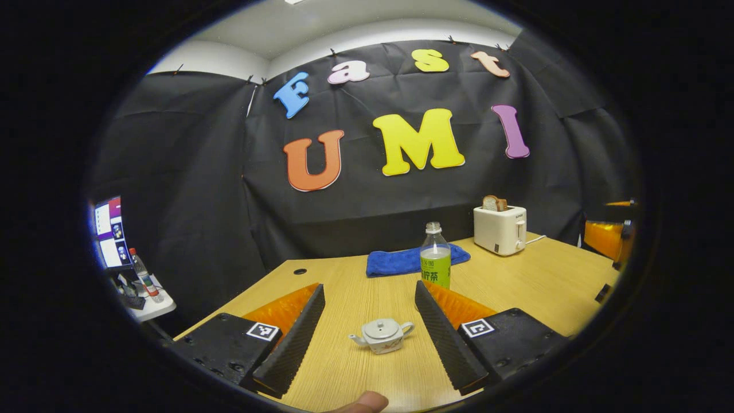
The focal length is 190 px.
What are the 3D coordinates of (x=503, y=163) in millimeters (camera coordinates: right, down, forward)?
(568, -227, 588)

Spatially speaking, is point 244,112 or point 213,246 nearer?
point 213,246

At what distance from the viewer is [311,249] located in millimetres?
786

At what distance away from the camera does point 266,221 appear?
0.828 metres

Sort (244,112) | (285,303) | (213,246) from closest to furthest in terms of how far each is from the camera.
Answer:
(285,303), (213,246), (244,112)

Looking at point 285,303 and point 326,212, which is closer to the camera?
point 285,303

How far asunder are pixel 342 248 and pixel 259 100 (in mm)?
1172

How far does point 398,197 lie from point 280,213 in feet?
1.780

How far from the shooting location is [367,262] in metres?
0.609

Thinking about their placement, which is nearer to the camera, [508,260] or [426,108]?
[508,260]

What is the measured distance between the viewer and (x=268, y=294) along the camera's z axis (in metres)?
0.443

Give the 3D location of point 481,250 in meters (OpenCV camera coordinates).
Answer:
(0.399, 0.155, 0.540)

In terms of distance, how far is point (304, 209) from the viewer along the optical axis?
77.5 cm

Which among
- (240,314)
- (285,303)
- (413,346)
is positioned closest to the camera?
(285,303)

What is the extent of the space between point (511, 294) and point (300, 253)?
840 mm

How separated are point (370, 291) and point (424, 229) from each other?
0.356 m

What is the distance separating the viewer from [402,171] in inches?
27.33

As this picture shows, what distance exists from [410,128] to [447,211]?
411 millimetres

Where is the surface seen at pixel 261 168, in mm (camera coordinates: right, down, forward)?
(-544, -248, 804)

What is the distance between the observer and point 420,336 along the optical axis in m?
0.238

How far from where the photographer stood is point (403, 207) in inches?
27.11

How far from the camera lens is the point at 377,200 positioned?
0.712m

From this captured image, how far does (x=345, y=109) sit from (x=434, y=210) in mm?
657
